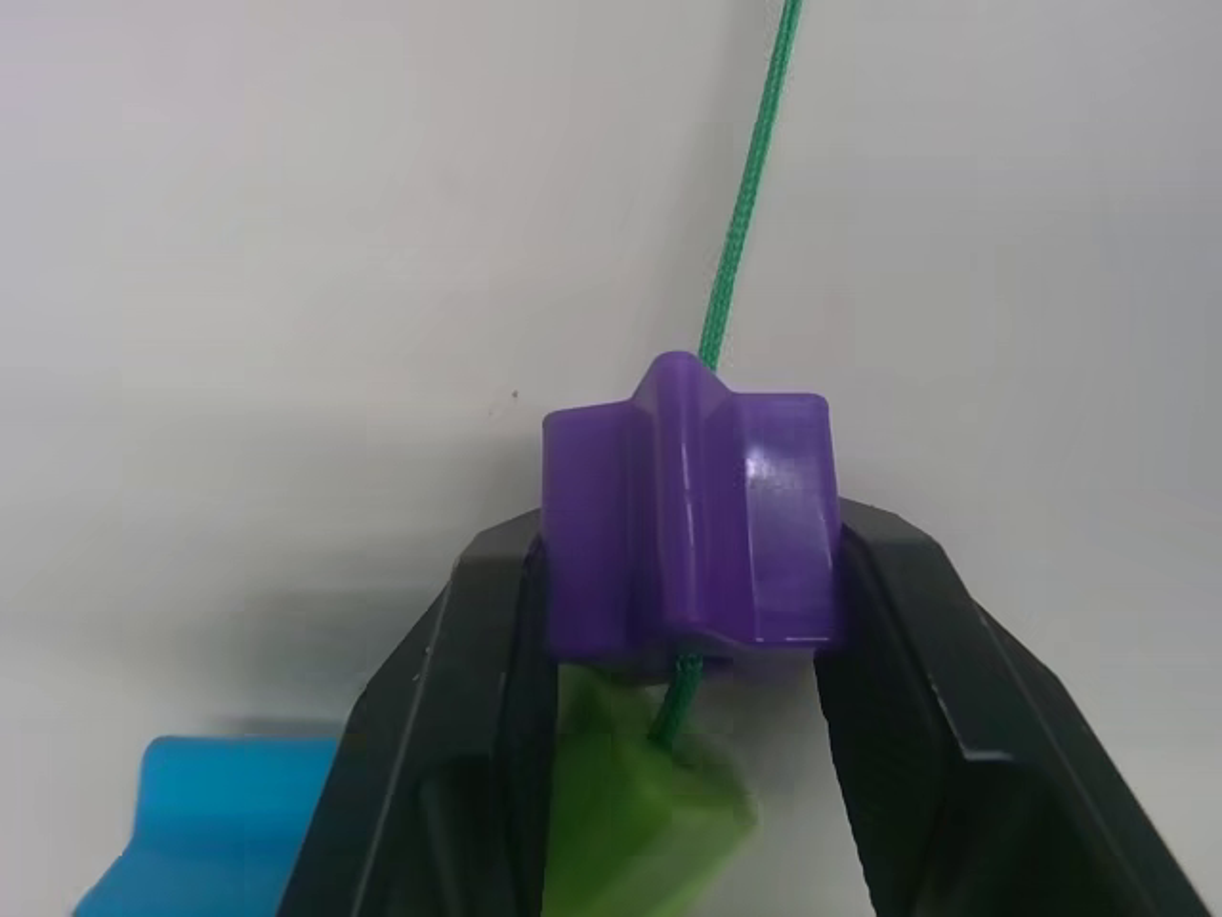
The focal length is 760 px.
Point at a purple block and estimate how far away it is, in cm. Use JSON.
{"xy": [694, 514], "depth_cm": 7.3}
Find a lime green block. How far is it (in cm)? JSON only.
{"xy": [646, 820], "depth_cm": 7.8}
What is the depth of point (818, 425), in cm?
8.4
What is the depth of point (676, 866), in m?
0.081
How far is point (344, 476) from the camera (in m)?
0.107
